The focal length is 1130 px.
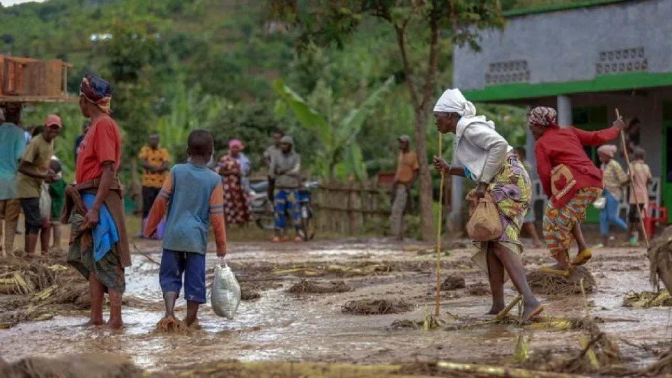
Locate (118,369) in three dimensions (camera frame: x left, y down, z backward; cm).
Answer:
(106, 88, -552)

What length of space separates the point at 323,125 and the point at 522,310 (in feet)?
58.8

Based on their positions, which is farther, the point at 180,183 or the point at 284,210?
the point at 284,210

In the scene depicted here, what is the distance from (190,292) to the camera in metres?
8.41

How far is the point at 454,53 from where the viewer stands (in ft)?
76.3

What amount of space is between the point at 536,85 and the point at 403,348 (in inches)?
613

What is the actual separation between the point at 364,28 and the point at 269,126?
2562 cm

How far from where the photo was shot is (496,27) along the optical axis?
1967 centimetres

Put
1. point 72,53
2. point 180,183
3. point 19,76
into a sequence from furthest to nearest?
point 72,53 → point 19,76 → point 180,183

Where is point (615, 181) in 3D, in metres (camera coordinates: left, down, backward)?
(-4.65, -0.13, -18.83)

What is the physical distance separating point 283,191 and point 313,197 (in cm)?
400

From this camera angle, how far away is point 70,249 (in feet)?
28.1

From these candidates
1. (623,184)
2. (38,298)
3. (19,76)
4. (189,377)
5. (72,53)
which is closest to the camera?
(189,377)

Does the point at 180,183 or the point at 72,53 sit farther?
the point at 72,53

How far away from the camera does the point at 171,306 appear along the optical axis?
8.23m

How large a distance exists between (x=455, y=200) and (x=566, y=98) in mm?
3241

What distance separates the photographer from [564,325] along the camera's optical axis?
7660 mm

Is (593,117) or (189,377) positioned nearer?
(189,377)

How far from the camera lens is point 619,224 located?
62.8 feet

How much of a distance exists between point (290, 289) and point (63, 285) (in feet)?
7.20

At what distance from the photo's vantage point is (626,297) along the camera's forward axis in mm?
9531

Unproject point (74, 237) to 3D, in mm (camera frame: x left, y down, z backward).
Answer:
(1955, 360, -8477)

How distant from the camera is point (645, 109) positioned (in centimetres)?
2225
